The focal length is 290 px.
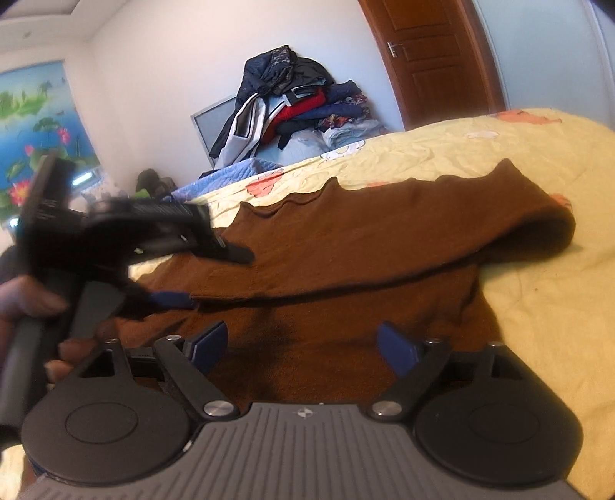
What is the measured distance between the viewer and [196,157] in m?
2.542

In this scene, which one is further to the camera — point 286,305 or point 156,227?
point 286,305

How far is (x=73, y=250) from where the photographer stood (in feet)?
0.410

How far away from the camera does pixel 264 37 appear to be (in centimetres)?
185.2

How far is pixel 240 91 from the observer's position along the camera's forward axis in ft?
5.953

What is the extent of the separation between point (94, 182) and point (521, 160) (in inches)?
113.24

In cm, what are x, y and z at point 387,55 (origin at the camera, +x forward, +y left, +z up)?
(180.0, -66.6, 161.3)

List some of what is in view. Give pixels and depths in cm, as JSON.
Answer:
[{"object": "yellow bed", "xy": [538, 269], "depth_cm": 14.1}]

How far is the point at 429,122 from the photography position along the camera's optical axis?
2.038 metres

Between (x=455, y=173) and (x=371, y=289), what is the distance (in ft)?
0.714

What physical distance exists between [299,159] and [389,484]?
1911mm

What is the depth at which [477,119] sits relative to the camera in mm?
485

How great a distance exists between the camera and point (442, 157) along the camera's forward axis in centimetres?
36.2

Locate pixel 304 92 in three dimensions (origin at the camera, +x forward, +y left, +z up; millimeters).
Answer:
(1657, -5, 1088)

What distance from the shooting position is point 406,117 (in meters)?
2.056

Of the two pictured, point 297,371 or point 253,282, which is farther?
point 253,282

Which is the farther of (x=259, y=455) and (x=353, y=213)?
(x=353, y=213)

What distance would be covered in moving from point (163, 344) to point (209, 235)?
99 mm
